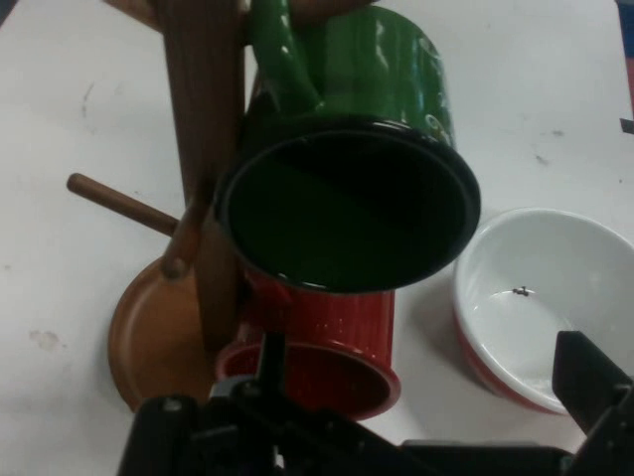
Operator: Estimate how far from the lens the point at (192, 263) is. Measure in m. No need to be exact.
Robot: Approx. 0.19 m.
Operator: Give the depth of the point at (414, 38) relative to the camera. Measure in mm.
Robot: Approx. 217 mm.
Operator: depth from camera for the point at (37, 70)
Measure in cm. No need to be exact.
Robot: Approx. 54 cm.
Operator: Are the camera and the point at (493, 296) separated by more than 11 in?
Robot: Yes.
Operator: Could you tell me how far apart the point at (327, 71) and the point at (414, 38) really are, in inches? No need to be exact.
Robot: Approx. 2 in.
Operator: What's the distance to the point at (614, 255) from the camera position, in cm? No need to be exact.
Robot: Approx. 44 cm.
